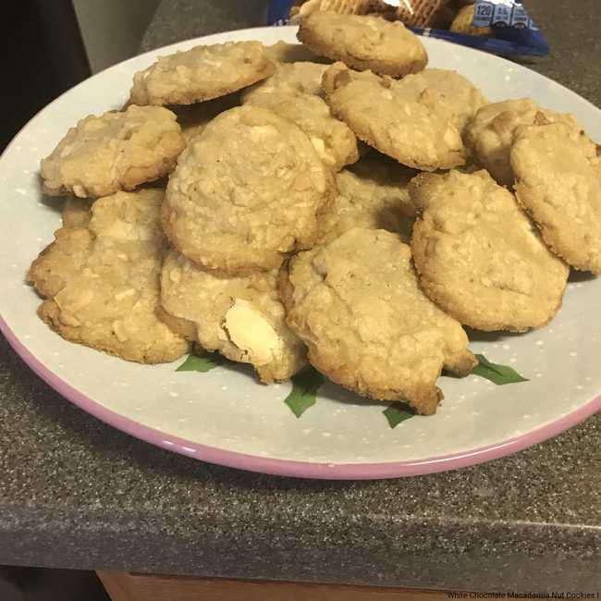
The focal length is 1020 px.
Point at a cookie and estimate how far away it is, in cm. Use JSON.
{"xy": [373, 320], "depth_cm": 37.6}
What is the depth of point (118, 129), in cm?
43.8
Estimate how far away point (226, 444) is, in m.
0.35
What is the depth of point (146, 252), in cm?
41.9
